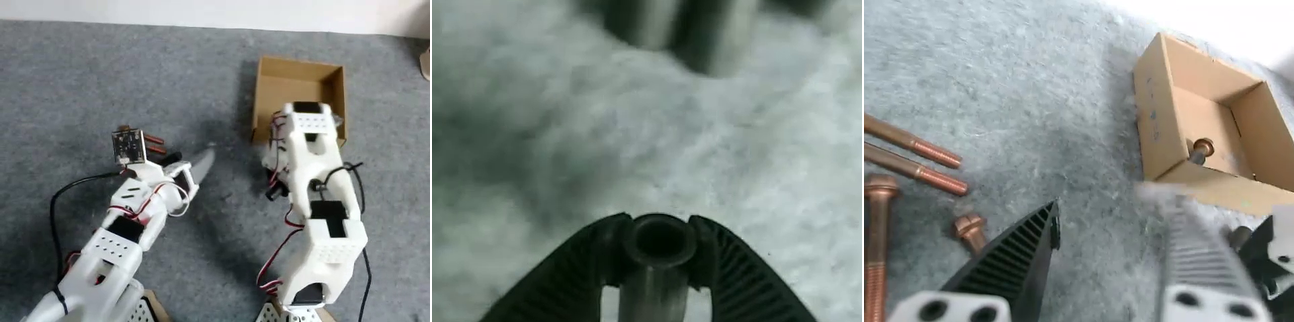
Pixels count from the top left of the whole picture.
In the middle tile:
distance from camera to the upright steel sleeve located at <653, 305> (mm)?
That's 106 millimeters.
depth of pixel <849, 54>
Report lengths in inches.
Somewhere near 4.9 inches.
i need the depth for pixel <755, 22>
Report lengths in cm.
I'd estimate 11.0 centimeters.
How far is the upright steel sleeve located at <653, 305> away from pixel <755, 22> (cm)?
Approximately 7.2 centimeters.
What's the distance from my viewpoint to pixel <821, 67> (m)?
Estimated at 0.126 meters.
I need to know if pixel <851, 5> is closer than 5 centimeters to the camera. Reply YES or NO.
NO.
